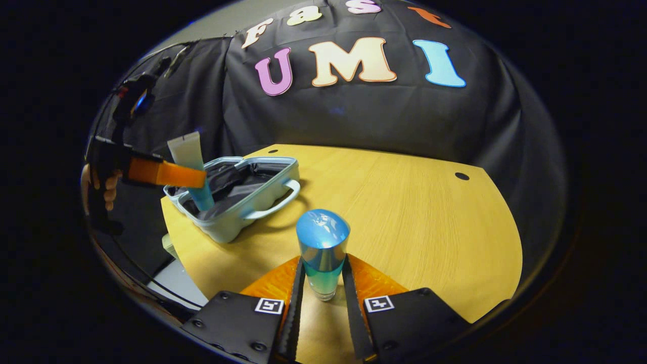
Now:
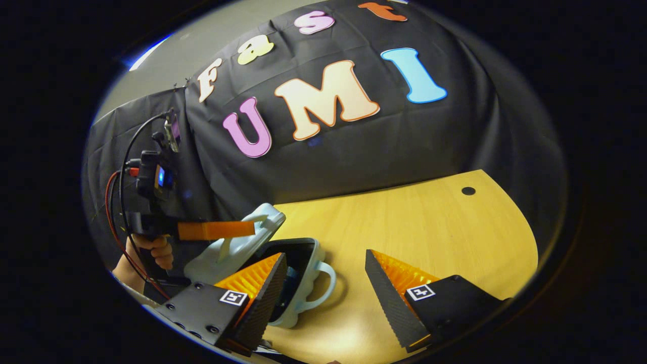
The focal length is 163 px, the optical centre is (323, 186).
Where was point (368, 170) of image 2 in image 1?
[369, 127]
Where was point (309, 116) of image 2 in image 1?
[331, 70]
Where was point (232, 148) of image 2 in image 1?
[255, 86]
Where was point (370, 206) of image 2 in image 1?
[358, 158]
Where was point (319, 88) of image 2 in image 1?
[348, 51]
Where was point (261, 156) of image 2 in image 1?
[278, 95]
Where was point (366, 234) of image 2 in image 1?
[342, 174]
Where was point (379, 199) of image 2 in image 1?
[370, 156]
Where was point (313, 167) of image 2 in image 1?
[320, 113]
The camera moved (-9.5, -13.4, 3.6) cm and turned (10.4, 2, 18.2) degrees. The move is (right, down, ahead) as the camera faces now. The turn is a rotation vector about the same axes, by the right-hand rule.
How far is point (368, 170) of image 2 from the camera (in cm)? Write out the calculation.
Match in image 1: (369, 127)
Lens distortion: too large to triangulate
Depth ≈ 67.0 cm
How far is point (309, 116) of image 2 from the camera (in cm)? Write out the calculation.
Match in image 1: (331, 70)
Lens distortion: too large to triangulate
Depth ≈ 62.3 cm
